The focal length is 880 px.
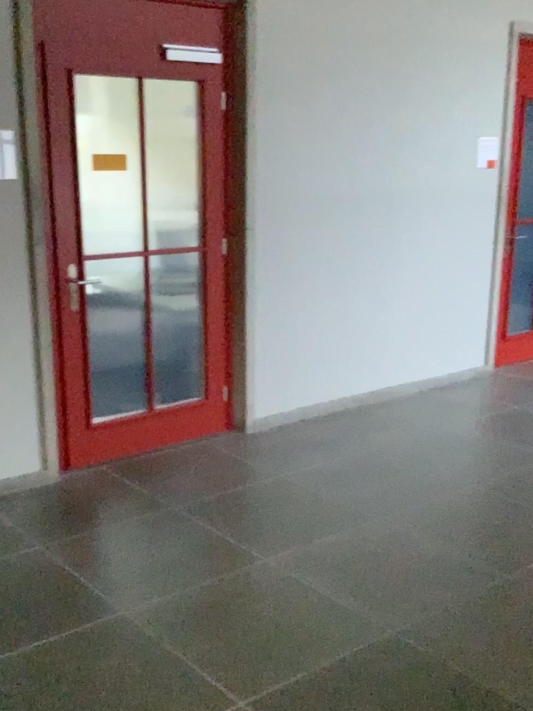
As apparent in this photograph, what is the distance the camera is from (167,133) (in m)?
4.67

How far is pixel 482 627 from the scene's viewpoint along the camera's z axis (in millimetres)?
3082

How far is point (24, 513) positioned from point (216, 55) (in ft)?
8.41

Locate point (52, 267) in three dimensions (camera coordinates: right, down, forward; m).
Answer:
(-1.06, -0.43, 4.32)

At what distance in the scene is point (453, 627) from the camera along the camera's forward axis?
121 inches

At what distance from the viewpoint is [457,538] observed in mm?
3800

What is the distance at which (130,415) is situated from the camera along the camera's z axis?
4.86 metres

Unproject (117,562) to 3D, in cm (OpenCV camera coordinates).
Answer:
(-61, 85, 354)

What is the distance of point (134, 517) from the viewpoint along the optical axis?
13.1 ft

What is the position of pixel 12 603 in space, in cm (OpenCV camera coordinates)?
(-94, 91, 318)

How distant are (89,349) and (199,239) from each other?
34.2 inches

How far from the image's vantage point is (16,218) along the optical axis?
13.4 ft

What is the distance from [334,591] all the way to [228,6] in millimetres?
3050

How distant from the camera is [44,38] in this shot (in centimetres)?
406

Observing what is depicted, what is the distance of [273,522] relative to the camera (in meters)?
3.97
